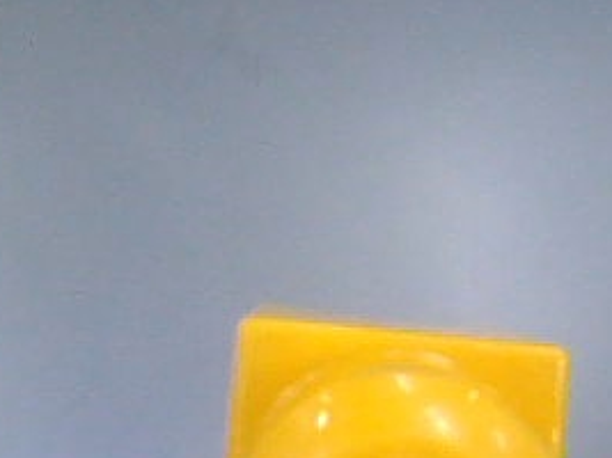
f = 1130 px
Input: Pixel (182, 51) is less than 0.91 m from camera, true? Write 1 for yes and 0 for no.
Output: 0
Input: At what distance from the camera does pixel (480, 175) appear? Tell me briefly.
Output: Relative to the camera, pixel (480, 175) sits at a depth of 1.28 m.
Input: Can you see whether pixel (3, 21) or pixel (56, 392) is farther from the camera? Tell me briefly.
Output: Ranking pixel (3, 21) and pixel (56, 392) by depth, the farther comes out as pixel (3, 21).
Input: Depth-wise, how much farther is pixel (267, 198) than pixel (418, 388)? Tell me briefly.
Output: Pixel (267, 198) sits deeper in the scene than pixel (418, 388), by 1.12 m.
